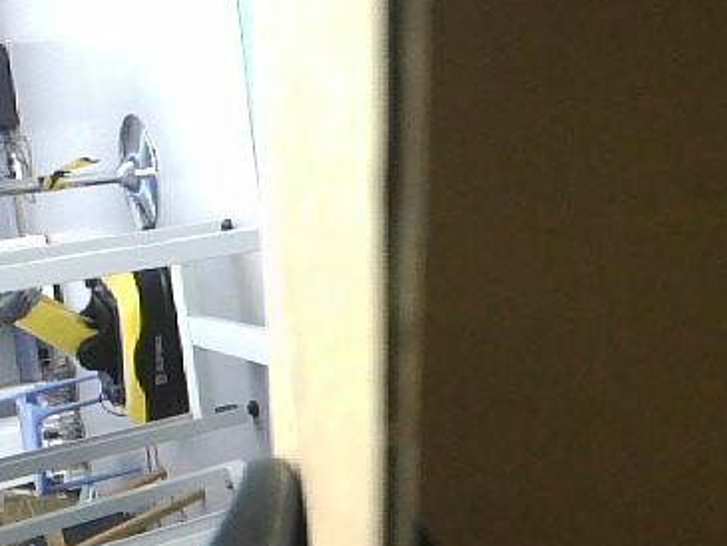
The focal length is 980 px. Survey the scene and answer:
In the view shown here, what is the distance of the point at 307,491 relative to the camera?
4.08 inches

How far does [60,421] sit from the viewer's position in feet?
9.857

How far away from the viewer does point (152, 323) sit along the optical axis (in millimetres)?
2511

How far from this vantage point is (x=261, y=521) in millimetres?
98
